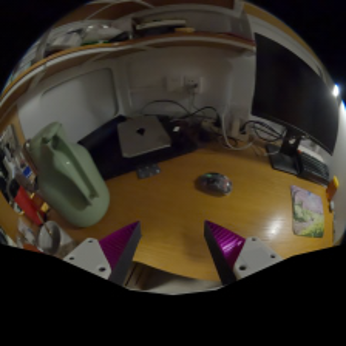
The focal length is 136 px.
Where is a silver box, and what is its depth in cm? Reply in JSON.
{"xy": [145, 135], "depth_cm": 51.4}
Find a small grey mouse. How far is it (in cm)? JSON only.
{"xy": [213, 183], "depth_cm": 36.9}
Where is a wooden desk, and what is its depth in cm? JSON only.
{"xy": [170, 209], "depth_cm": 34.9}
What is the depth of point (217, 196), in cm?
37.0
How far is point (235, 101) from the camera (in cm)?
55.4
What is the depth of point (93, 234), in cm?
29.1
